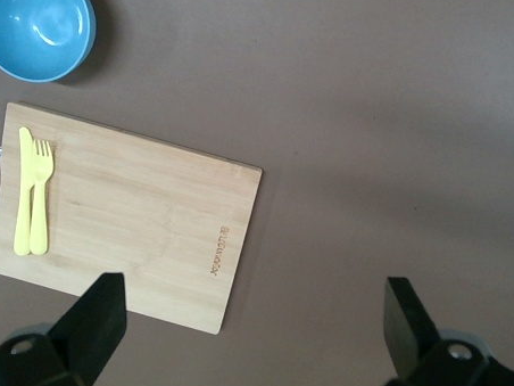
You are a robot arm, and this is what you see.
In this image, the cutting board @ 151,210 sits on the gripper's left.
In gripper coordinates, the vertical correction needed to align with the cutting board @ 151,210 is 2.7 in down.
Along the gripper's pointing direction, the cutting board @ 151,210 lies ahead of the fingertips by 15.5 in.
